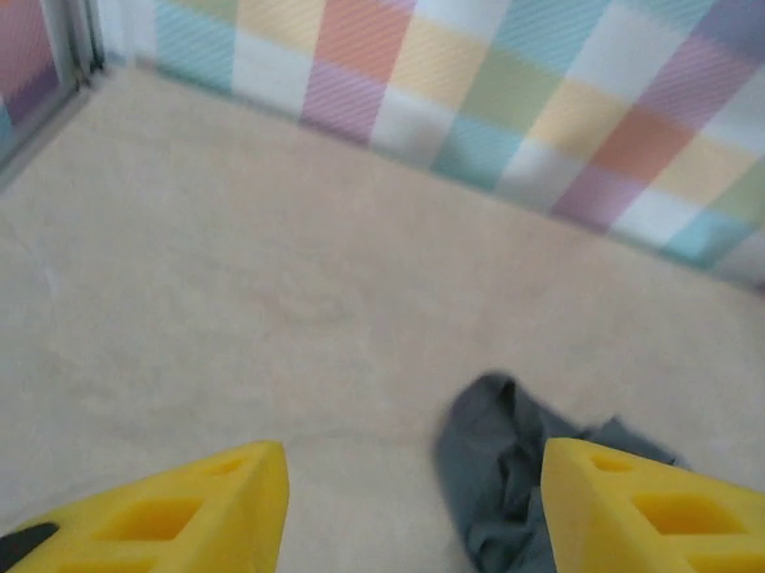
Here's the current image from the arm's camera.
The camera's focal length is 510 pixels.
Query: Is the shirt located at 503,480 right of the gripper or left of it?
Result: right
Query: In the approach direction, what's the distance between the fingertips and the shirt located at 503,480?
Result: 24cm
